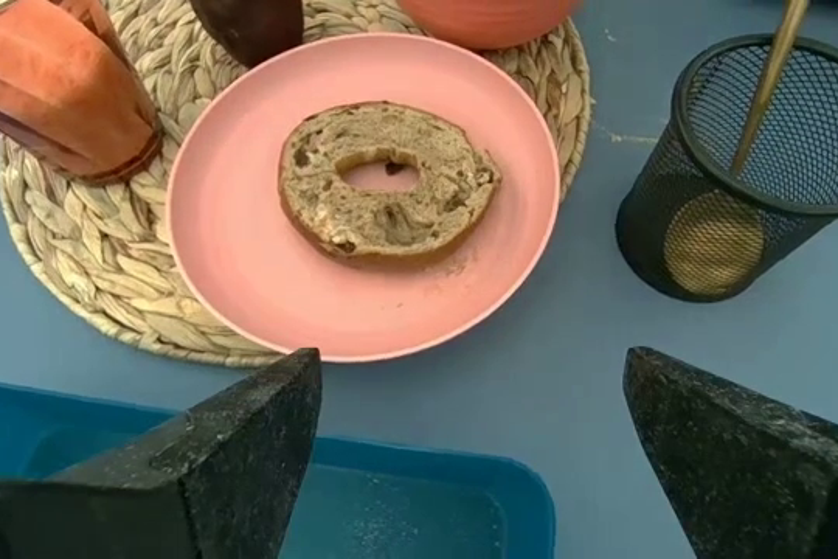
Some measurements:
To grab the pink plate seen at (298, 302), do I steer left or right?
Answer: left
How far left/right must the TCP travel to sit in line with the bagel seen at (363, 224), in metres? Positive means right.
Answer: -0.047
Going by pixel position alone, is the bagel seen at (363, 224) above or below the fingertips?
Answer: above
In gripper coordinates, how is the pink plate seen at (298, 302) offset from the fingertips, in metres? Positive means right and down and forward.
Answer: (-0.081, 0.039, 0.137)
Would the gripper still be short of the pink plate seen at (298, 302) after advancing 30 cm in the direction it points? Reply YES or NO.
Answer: NO
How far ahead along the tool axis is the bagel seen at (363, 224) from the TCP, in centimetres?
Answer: 14.1
